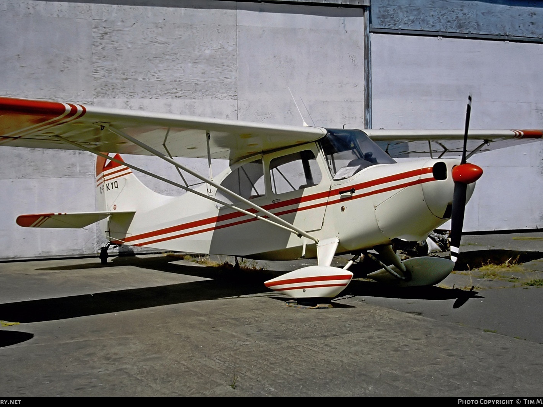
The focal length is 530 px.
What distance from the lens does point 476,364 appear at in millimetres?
4024

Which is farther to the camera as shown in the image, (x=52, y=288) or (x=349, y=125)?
(x=349, y=125)

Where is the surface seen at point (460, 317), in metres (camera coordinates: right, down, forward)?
(2.07, 1.25, 5.80)

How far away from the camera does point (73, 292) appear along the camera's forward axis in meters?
8.10

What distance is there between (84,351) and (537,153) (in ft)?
52.3

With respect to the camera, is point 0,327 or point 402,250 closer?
point 0,327

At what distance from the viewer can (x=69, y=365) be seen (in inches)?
165

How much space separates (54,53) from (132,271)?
615cm

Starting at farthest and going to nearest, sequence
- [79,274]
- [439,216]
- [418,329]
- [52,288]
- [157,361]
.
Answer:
[79,274] → [52,288] → [439,216] → [418,329] → [157,361]

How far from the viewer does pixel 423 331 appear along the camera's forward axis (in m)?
5.15

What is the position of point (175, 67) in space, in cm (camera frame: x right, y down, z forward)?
(-250, -353, 1370)

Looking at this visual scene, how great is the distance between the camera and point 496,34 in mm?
16259

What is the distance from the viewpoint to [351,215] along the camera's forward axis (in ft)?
22.8

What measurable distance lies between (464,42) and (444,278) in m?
10.5

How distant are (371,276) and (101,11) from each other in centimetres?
984

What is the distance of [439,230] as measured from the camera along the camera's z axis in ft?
42.4

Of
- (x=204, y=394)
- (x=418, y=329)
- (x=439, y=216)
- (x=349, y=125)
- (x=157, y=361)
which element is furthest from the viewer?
(x=349, y=125)

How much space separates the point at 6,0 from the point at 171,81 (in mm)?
4319

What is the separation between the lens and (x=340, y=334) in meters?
5.08

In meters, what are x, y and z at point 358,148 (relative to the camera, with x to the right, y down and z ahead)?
(1.20, -0.75, 7.29)

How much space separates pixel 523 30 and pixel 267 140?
12.8m

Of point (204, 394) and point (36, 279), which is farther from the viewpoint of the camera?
point (36, 279)

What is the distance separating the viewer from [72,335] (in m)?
5.30
